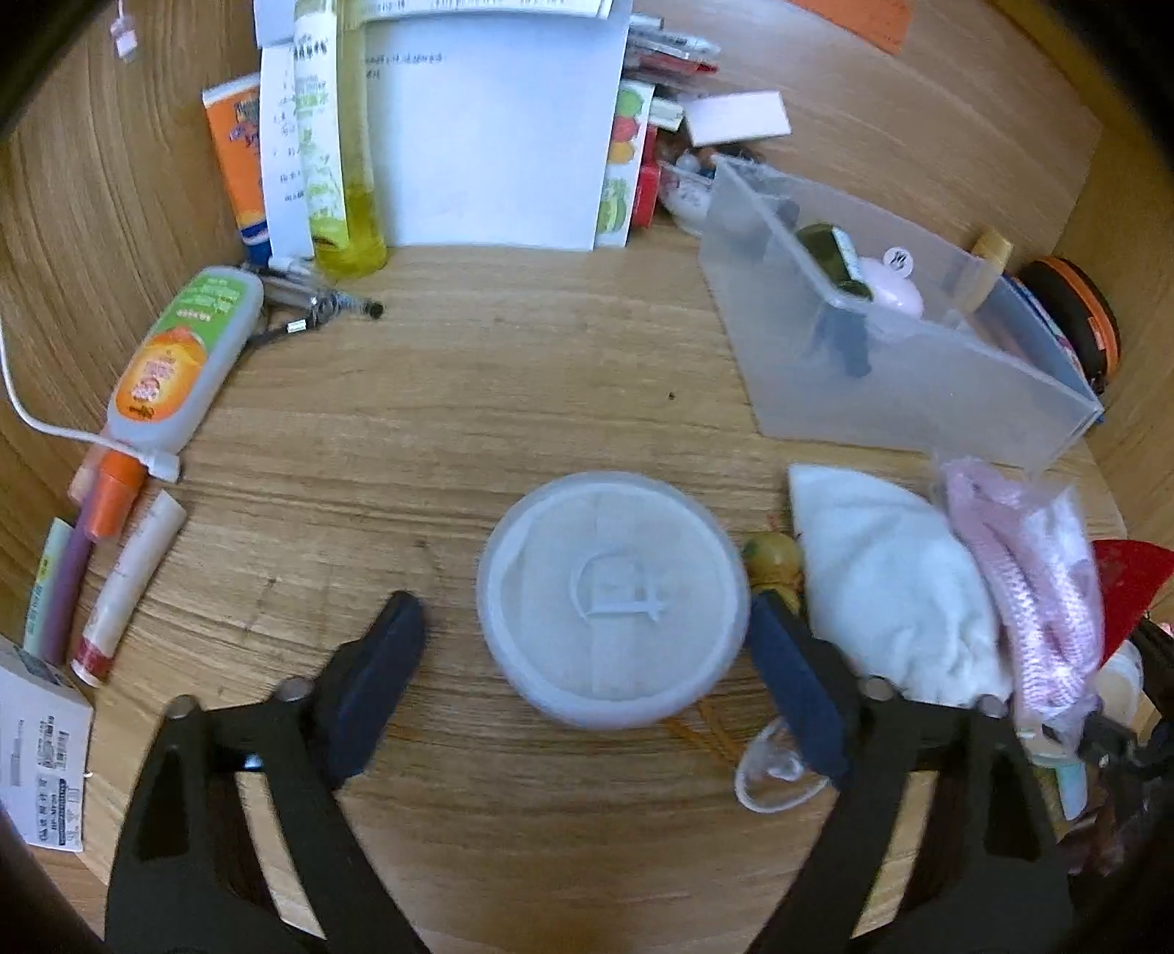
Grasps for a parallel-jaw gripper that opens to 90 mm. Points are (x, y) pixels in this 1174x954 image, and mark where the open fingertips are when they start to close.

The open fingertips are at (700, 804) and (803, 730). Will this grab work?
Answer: Yes

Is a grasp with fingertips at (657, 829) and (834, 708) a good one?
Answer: Yes

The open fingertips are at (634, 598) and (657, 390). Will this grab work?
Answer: No

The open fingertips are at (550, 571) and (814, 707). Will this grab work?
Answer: No

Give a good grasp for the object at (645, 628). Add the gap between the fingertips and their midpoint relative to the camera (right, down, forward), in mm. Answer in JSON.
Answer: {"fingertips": [[470, 539], [746, 675]], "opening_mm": 90, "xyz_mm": [5, 38, 122]}

